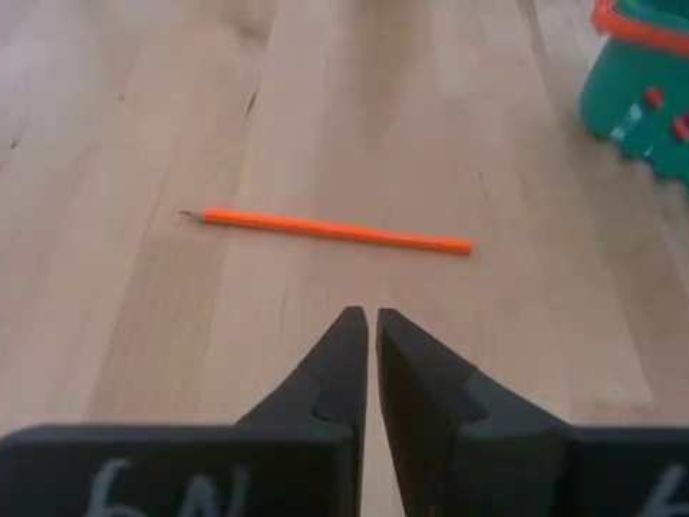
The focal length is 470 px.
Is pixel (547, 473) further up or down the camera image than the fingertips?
Down.
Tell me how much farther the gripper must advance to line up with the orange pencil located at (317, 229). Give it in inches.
6.7 in.
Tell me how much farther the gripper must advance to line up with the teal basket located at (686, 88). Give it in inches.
8.5 in.
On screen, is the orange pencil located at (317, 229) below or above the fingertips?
Above.
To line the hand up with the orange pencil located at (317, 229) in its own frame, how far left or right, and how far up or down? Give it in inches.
Left: 0.8 in, then down: 1.0 in.
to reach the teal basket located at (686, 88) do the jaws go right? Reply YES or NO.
YES.
